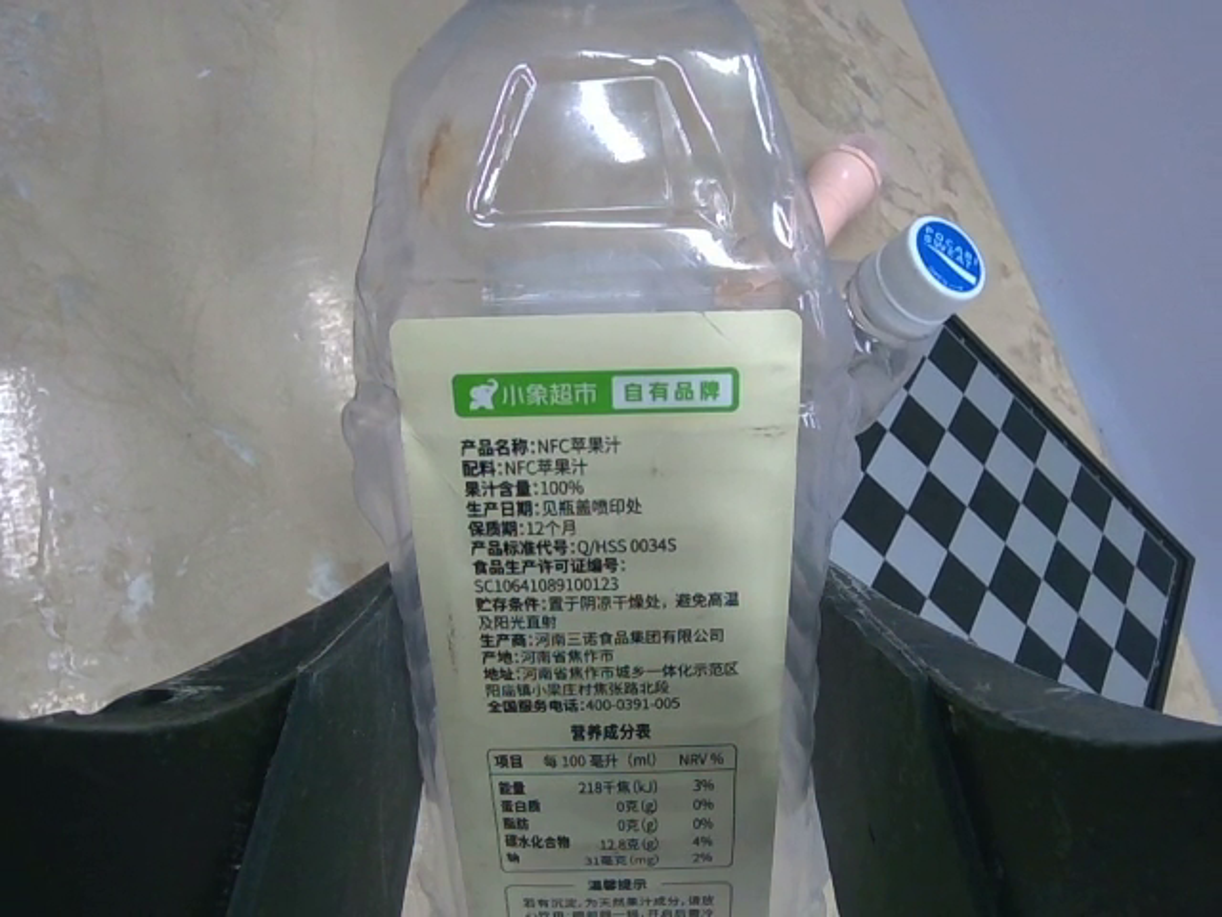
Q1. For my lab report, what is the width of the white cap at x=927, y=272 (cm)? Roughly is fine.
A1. 4 cm

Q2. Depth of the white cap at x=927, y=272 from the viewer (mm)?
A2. 218 mm

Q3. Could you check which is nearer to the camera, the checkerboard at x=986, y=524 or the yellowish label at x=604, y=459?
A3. the yellowish label

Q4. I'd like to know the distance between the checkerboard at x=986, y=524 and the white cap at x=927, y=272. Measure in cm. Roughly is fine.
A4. 30 cm

